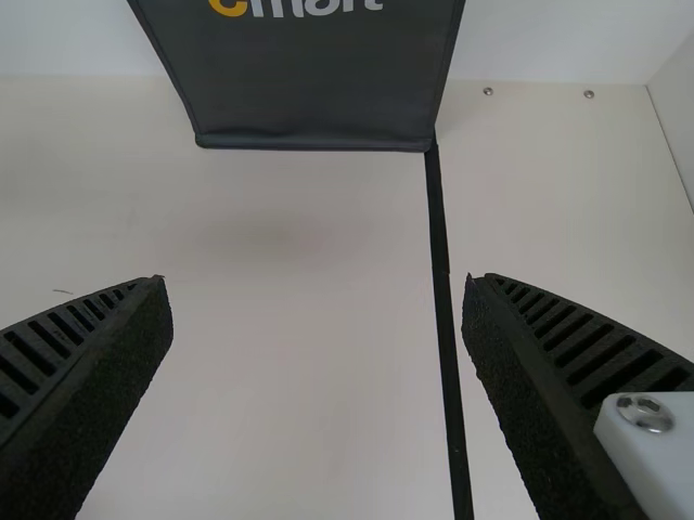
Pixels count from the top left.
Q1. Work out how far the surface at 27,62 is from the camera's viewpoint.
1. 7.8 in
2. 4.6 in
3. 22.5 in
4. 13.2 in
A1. 3.

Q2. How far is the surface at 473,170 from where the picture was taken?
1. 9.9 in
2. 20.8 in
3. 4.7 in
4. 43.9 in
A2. 2.

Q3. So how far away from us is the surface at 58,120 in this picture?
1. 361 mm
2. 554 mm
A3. 2.

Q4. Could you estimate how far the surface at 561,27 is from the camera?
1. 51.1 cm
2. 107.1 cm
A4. 1.

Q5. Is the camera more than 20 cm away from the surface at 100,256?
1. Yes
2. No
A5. 1.

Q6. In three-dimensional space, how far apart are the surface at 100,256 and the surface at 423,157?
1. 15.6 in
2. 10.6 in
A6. 1.

